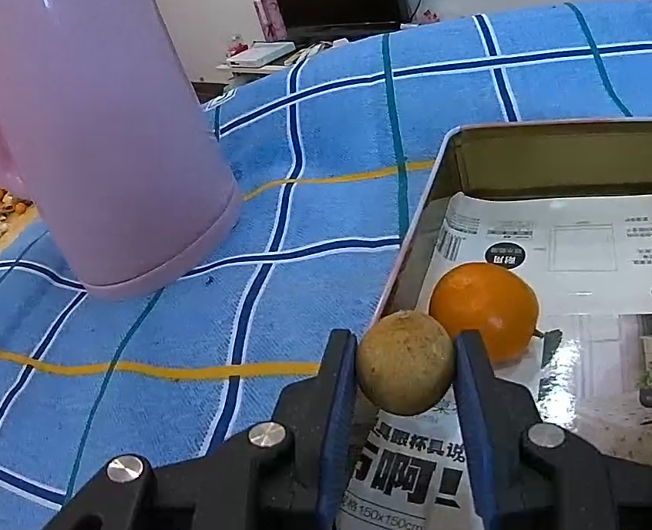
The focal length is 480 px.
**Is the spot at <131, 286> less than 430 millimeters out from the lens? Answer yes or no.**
Yes.

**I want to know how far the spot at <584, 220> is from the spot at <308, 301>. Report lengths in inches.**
5.6 inches or so.

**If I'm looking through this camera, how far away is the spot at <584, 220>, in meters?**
The depth is 0.208 meters.

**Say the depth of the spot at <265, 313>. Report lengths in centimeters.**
It's 22.5 centimeters away.

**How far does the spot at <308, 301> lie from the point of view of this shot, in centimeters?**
Roughly 22.4 centimeters.

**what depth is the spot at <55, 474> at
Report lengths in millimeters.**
Estimated at 186 millimeters.

